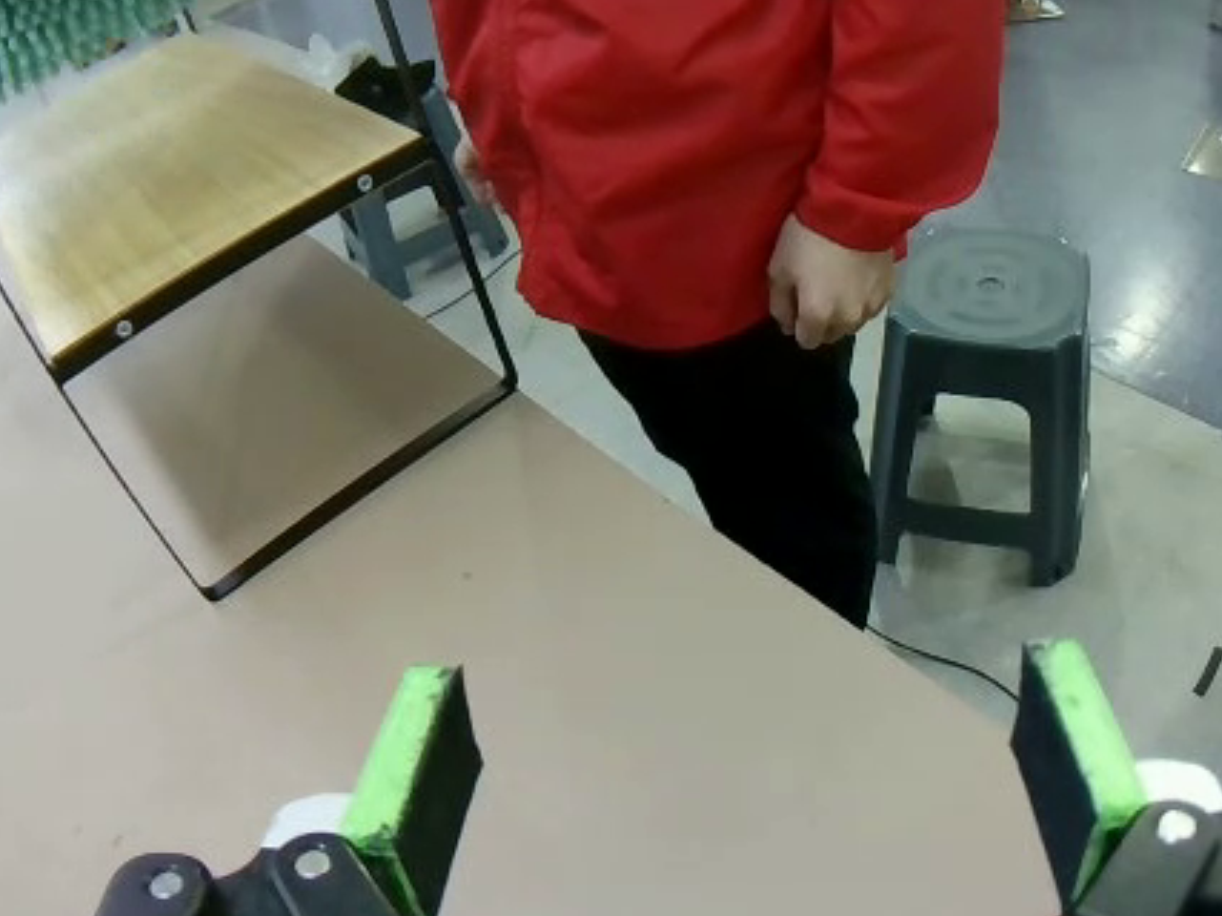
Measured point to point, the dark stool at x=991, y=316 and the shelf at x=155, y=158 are 101.4 centimetres apart.
